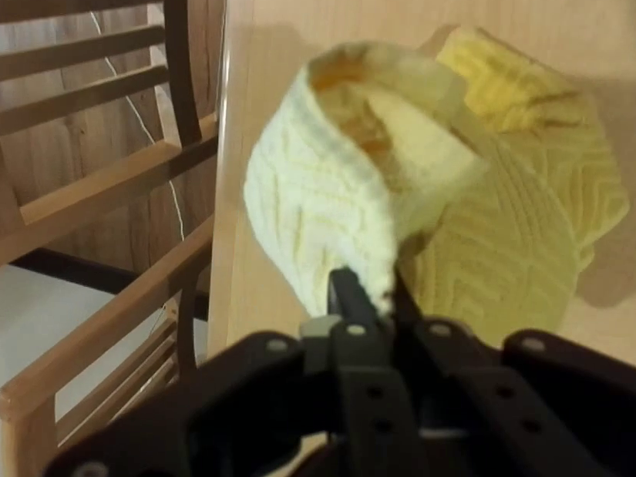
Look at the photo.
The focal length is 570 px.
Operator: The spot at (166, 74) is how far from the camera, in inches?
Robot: 27.1 inches or so.
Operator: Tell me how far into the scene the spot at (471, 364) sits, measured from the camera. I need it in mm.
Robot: Estimated at 115 millimeters.
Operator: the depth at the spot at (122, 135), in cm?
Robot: About 136.9 centimeters.
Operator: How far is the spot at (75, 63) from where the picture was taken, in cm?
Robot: Looks like 55.1 centimeters.
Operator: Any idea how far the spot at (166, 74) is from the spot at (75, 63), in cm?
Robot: Just about 15.1 centimeters.
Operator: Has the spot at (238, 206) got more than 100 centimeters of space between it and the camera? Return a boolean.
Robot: false
